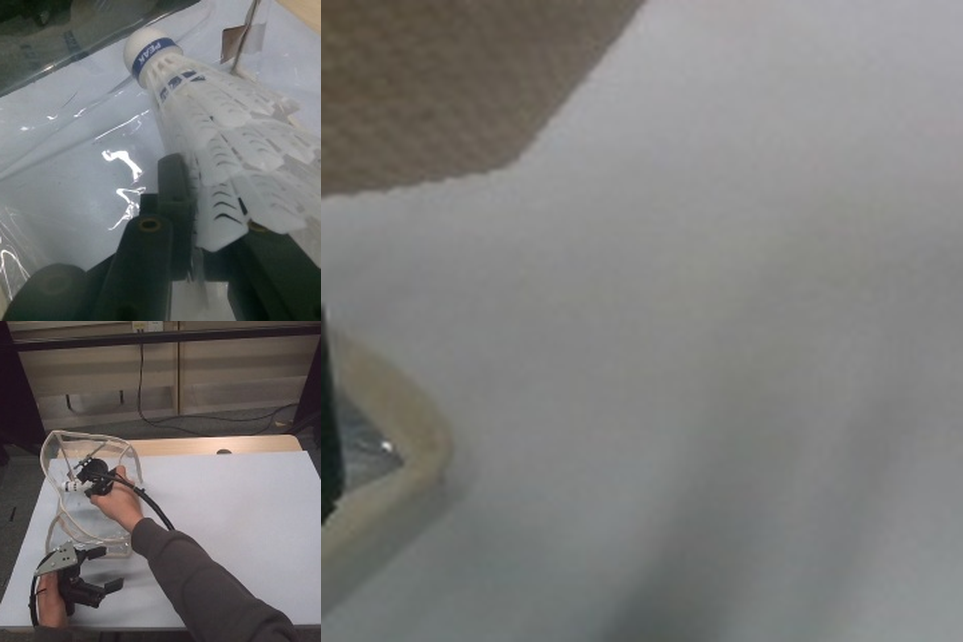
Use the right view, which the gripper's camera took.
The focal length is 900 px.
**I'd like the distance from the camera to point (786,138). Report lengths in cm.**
Point (786,138) has a depth from the camera of 30.6cm.

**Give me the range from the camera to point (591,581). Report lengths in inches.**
Point (591,581) is at a depth of 6.4in.

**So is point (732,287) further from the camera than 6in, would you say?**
yes

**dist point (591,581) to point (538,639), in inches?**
The segment joining point (591,581) and point (538,639) has a length of 0.6in.

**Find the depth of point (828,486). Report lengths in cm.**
From the viewpoint of this photo, point (828,486) is 19.1cm away.

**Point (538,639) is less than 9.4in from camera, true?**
yes

